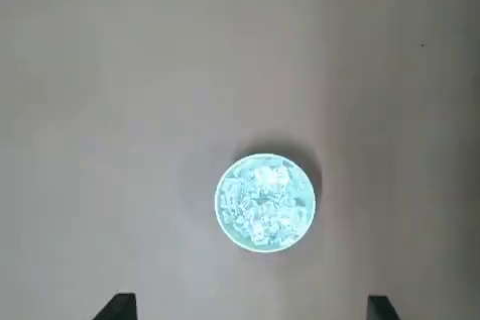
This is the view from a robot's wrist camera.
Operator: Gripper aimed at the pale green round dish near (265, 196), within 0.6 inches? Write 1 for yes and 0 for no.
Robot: 0
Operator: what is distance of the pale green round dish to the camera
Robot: approximately 21.1 inches
